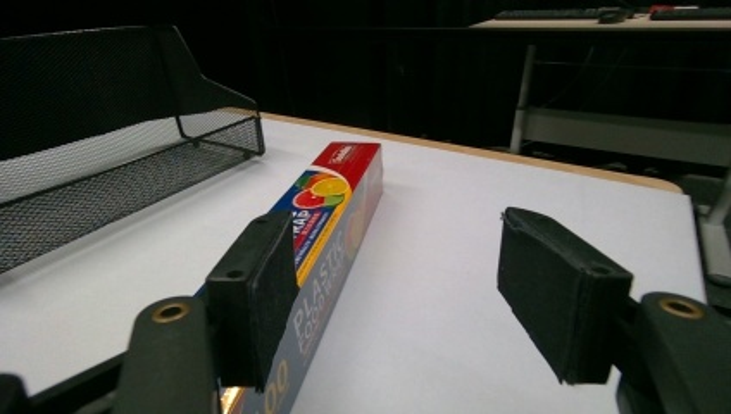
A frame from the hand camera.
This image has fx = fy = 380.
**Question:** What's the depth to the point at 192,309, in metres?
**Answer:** I'd estimate 0.065 metres.

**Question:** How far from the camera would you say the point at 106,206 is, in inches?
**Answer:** It's about 13.3 inches away.

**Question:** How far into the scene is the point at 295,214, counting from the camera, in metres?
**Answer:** It's roughly 0.255 metres from the lens.

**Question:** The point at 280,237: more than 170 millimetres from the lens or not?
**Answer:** no

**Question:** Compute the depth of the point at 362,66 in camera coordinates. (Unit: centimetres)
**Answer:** About 168.3 centimetres from the camera.

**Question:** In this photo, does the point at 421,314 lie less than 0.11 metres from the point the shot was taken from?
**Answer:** no

